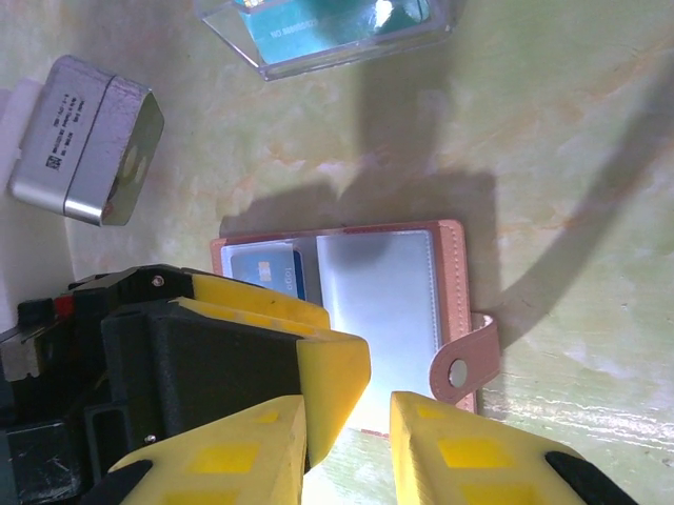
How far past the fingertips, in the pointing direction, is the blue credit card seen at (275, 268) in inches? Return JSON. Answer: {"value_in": 5.0}
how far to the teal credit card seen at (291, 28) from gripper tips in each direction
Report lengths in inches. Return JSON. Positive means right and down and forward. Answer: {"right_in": -1.0, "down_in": -3.5, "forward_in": 5.9}
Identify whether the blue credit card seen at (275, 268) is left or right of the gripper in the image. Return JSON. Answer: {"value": "left"}
